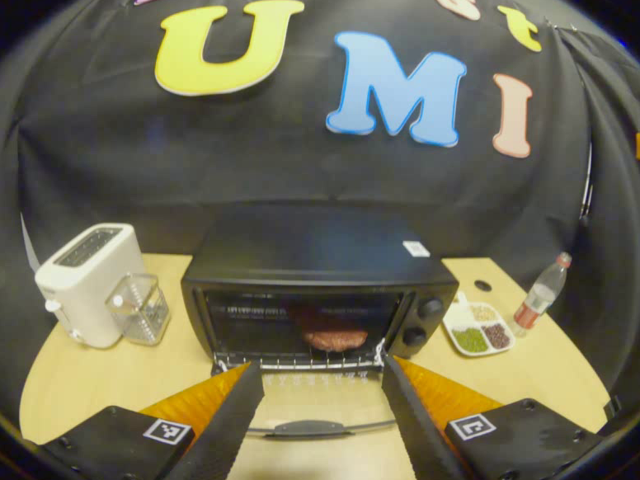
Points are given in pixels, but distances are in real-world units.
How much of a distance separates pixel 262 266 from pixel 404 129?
18.55 inches

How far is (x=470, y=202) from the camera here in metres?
0.645

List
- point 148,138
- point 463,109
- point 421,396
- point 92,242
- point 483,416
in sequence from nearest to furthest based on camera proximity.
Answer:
point 483,416
point 421,396
point 92,242
point 148,138
point 463,109

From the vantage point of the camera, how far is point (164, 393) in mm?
273

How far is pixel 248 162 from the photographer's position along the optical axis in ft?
1.710

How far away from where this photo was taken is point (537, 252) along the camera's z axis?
0.792 metres

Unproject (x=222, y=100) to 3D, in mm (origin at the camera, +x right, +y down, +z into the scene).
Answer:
(-196, -322, 437)

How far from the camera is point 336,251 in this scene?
13.79 inches

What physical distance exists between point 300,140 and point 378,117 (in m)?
0.182

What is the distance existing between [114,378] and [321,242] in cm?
42.5

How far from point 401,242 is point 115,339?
1.733ft

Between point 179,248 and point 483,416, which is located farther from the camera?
point 179,248

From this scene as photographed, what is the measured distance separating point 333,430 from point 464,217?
67.0cm

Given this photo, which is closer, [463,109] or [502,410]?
[502,410]

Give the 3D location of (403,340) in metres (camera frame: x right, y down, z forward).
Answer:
(0.122, 0.164, 0.344)

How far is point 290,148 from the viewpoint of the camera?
519 mm

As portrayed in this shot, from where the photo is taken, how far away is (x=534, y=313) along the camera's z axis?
0.374m

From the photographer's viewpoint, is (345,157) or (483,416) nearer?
(483,416)

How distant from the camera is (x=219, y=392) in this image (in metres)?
0.099

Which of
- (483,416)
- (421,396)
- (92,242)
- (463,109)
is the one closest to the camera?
(483,416)

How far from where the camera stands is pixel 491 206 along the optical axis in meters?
0.659

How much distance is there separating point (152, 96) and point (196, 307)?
502mm

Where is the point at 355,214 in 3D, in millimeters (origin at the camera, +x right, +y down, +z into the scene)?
(67, -53, 486)
